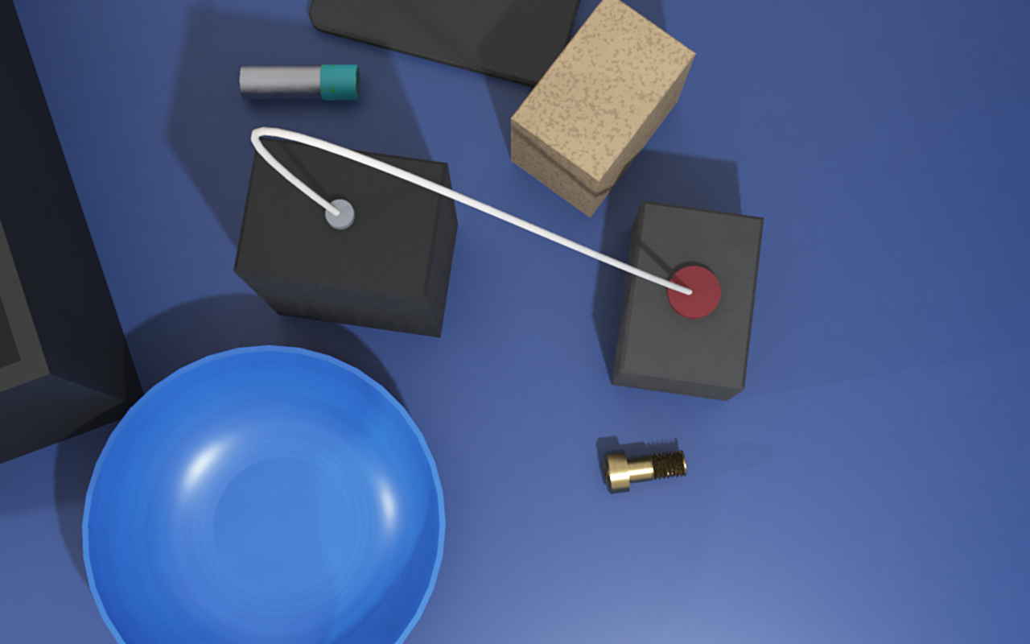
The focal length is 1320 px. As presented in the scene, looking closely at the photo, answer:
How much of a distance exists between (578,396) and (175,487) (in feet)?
0.785

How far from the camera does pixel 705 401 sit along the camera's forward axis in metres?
0.783

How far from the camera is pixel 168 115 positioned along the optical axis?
0.810 metres

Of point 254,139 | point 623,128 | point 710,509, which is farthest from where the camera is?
point 710,509

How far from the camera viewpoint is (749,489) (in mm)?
774

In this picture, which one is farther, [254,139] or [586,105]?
[586,105]

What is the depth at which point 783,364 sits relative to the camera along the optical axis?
30.96 inches

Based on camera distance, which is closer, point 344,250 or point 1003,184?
point 344,250

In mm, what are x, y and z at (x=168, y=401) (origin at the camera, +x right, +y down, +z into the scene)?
(-194, 44, 741)

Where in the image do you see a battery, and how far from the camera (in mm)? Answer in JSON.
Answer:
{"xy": [299, 82], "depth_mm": 792}

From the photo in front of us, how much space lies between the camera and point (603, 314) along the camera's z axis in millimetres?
791

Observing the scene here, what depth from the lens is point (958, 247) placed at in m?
0.798

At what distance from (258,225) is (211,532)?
205 millimetres

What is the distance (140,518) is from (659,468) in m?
0.296

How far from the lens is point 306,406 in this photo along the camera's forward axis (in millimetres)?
765

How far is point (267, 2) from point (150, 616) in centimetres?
37.5

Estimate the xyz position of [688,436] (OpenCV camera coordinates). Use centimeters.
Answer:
(10.2, 6.7, 77.9)

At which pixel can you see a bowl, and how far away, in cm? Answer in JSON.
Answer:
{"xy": [264, 507], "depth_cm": 76.8}

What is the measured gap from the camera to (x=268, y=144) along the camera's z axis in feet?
2.189
